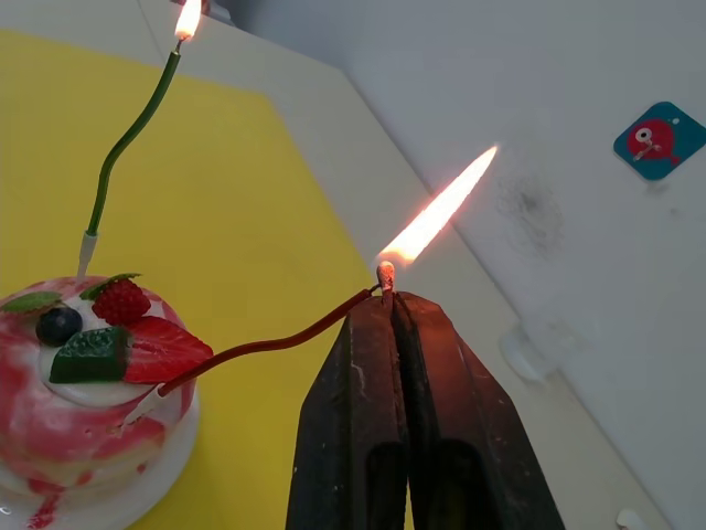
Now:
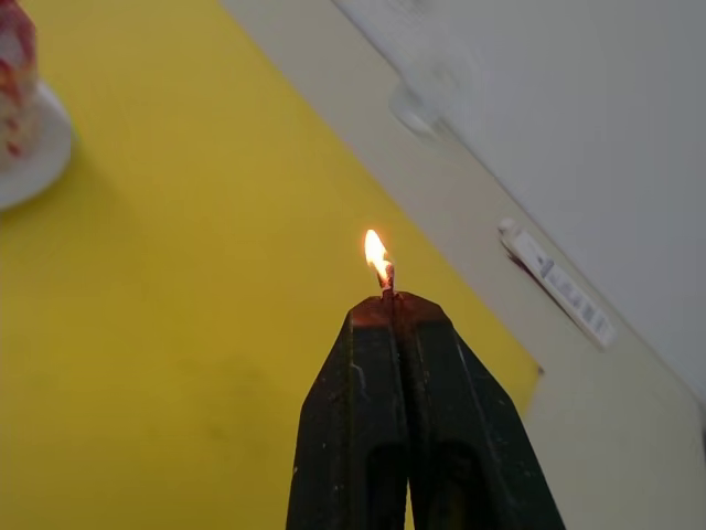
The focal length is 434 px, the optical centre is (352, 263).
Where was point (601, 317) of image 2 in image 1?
out of view
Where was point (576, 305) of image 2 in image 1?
out of view
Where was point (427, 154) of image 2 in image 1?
[537, 404]
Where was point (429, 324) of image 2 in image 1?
on the gripper
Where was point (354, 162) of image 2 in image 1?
hidden
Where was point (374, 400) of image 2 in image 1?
on the gripper
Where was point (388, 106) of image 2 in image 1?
[503, 342]
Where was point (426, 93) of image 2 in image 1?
[546, 342]
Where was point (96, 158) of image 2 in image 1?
[217, 420]
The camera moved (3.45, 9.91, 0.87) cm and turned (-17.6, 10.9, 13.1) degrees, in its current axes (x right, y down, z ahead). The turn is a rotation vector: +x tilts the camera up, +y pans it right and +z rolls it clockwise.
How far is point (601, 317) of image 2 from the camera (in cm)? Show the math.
Same point in image 1: out of view, so can't triangulate
Depth ≈ 57.0 cm
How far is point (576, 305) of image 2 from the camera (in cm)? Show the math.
Same point in image 1: out of view, so can't triangulate
Depth ≈ 55.0 cm
